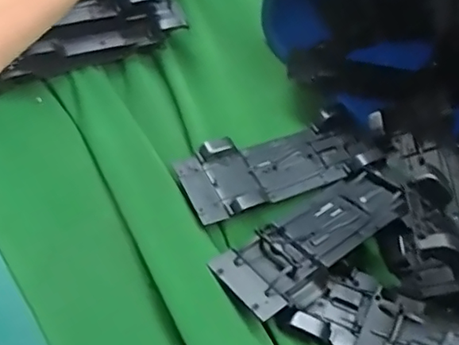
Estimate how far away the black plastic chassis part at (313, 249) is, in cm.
45.8
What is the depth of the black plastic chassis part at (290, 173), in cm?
51.1
